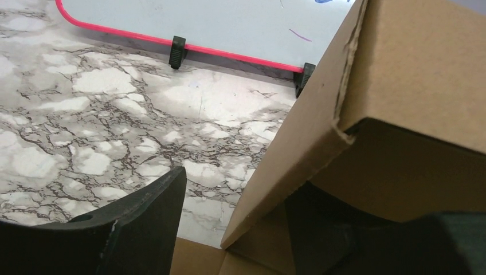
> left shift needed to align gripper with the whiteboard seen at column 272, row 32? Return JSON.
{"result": false}
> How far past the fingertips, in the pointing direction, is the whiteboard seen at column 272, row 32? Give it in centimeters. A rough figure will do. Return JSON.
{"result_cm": 19}
